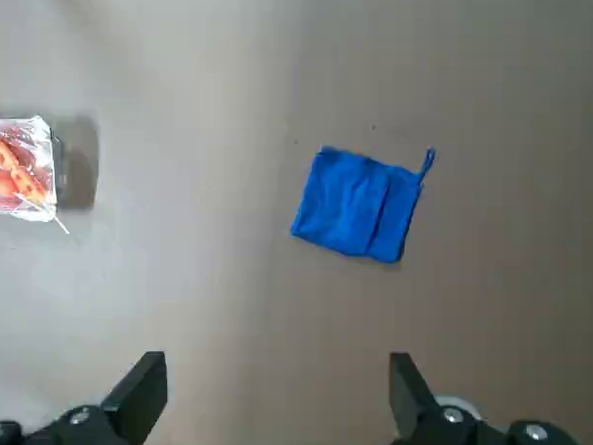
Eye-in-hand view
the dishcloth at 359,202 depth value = 0.58m
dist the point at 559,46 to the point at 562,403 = 0.56m
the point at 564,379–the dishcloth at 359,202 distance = 0.44m
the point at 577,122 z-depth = 0.56m
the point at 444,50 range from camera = 0.56m
